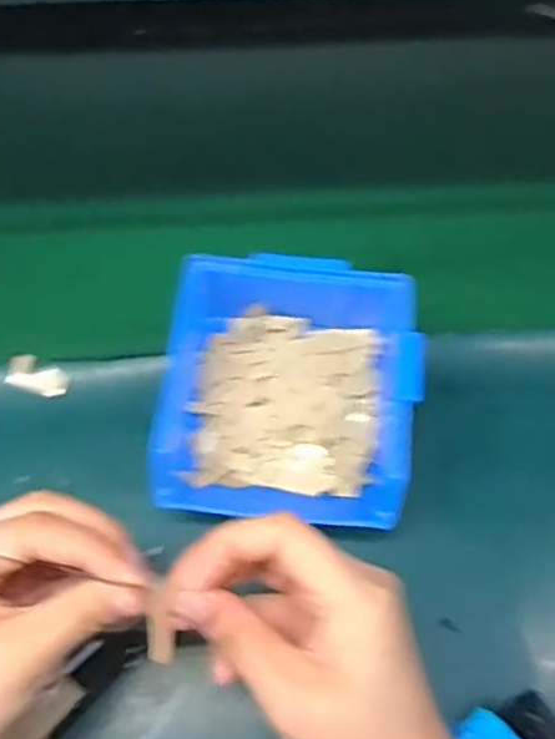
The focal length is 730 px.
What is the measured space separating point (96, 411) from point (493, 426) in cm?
23.4

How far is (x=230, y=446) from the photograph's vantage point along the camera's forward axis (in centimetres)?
41.7

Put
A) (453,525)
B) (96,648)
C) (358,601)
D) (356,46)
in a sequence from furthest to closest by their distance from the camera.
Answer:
(356,46)
(453,525)
(96,648)
(358,601)

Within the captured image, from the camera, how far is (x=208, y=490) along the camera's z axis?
1.283ft

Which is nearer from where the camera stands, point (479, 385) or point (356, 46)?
point (479, 385)

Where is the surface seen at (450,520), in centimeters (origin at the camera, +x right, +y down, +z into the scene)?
(10.2, 8.9, 42.5)

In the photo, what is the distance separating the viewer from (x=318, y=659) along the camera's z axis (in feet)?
0.88

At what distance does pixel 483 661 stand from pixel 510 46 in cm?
50.7

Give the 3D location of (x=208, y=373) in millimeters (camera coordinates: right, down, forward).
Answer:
(-41, 2, 436)

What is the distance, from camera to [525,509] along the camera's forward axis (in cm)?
42.0

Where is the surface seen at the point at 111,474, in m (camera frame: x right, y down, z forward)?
(-0.094, 0.059, 0.414)

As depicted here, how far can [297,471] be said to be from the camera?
40.8cm

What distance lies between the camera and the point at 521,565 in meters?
0.41

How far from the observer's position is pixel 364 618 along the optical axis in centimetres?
26.2

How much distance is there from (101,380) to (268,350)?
0.10 meters

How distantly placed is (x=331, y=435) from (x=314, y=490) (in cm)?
3.5

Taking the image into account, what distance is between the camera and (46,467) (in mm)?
423

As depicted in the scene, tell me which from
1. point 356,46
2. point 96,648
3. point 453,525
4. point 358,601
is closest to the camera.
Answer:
point 358,601

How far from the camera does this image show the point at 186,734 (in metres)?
0.37

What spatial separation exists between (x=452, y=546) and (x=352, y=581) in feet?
0.56

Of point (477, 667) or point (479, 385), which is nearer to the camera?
point (477, 667)

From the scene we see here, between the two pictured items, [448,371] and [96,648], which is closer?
[96,648]

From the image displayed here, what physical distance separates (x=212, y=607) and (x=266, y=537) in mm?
35
